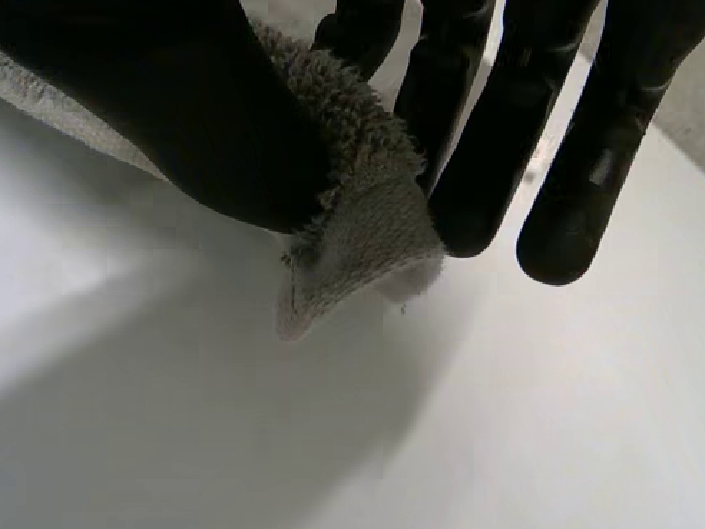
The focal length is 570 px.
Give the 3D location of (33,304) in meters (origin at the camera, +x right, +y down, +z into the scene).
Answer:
(-0.084, 0.011, 0.151)

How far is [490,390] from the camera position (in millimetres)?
218

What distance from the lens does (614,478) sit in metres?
0.226

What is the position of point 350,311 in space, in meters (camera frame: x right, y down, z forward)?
(-0.001, 0.017, 0.205)

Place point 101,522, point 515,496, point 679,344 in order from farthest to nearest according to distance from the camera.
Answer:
point 679,344 > point 515,496 > point 101,522

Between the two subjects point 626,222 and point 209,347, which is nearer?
point 209,347

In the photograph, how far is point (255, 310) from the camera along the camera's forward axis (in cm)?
18.4

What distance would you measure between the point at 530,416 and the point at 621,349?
9.1cm

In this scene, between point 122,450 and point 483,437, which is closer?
point 122,450

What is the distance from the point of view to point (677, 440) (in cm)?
26.2

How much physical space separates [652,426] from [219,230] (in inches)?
8.51

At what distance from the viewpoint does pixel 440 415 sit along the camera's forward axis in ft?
0.653

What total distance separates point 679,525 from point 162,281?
22.9cm

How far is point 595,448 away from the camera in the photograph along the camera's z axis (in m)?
0.230

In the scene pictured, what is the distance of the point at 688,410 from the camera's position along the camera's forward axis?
282mm

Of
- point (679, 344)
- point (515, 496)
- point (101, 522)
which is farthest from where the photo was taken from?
point (679, 344)

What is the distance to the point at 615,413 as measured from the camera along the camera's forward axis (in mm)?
250

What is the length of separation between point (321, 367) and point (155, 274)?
0.059m

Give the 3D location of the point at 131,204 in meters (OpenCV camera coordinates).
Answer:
(-0.070, -0.019, 0.183)

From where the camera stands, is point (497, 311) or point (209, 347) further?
point (497, 311)

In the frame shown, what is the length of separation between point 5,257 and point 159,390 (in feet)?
0.179

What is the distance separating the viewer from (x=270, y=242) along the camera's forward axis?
20.3 centimetres

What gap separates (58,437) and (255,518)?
0.053m
